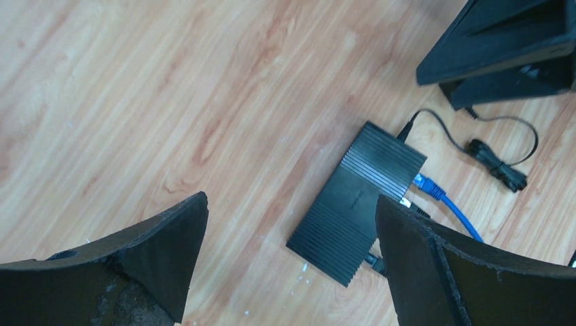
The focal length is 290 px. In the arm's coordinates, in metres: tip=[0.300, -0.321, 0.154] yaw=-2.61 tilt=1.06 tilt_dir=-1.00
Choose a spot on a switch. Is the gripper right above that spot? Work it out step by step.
Switch: at (367, 197)
Spot straight below the gripper: (299, 207)
Offset right in the picture ~ 0.062 m
Offset up in the picture ~ 0.008 m
Picture right, in the arm's axes = (cos(yaw), sin(yaw)) = (cos(-2.61), sin(-2.61)) = (-0.862, -0.507)
Picture up, in the arm's axes = (-sin(yaw), cos(yaw)) = (0.507, -0.862)
Move = offset right * picture right + offset up * picture up = 0.062 * (-0.862, -0.507) + 0.008 * (0.507, -0.862) = (-0.049, -0.038) m
New position = tip + move = (0.300, -0.321) + (-0.049, -0.038) = (0.251, -0.359) m
Distance to move = sqrt((-0.049)**2 + (-0.038)**2) = 0.062 m
Lined up (within 0.02 m)? 0.062 >= 0.02, so no
